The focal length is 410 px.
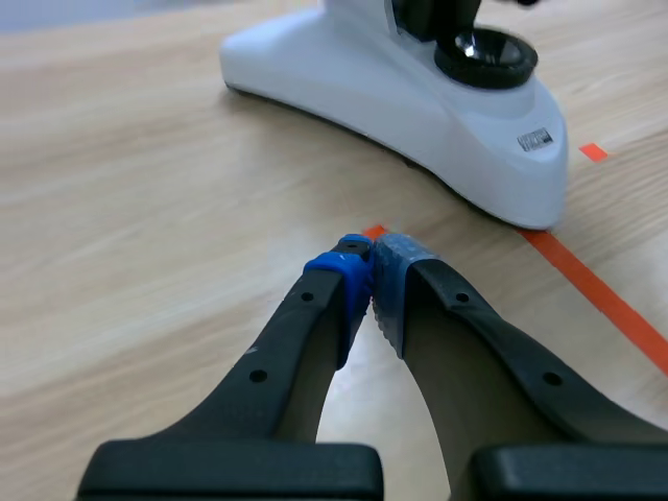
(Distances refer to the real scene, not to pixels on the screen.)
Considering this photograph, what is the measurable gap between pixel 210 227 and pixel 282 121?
0.124 m

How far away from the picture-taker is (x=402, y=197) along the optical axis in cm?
29.4

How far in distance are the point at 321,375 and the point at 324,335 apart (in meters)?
0.010

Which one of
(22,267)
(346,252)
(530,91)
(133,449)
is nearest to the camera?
(133,449)

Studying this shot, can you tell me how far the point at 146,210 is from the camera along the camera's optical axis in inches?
10.78

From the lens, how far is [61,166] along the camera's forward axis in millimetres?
296

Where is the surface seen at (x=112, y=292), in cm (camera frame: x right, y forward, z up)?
(-13.0, 23.5, -2.0)

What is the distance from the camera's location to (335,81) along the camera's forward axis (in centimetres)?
29.8

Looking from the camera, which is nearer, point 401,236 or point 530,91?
point 401,236

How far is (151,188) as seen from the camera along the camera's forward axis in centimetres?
28.6

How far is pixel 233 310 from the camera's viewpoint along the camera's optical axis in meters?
0.232

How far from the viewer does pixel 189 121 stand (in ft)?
1.099

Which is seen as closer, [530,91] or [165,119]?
[530,91]

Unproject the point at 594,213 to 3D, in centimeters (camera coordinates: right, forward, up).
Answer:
(18.7, 29.6, 3.2)

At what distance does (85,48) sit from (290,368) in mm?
461

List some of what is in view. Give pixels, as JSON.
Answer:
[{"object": "ring", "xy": [485, 57]}]

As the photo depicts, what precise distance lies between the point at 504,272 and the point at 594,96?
261 mm

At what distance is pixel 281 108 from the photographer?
35.3cm
